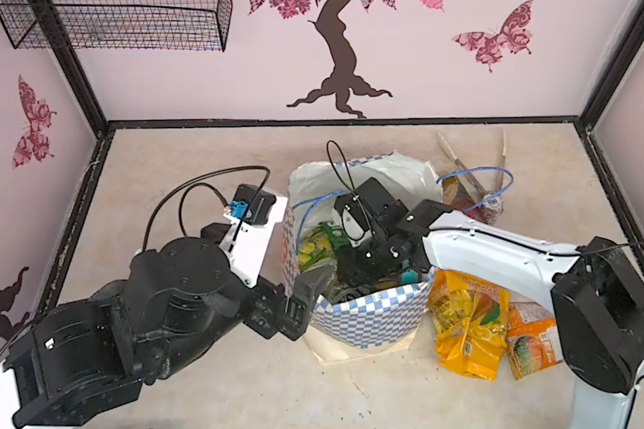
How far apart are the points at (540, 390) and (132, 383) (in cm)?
70.3
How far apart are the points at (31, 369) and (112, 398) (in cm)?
6.4
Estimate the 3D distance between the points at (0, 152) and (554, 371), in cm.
99.6
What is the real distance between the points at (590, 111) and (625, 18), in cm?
23.2
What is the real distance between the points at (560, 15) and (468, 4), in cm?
20.6
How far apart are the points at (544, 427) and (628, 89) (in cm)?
74.7
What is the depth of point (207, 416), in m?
0.836
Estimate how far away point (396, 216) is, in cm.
72.6
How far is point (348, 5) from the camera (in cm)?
105.5
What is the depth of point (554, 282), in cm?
50.8
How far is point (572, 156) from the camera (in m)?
1.176
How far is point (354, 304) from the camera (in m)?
0.695
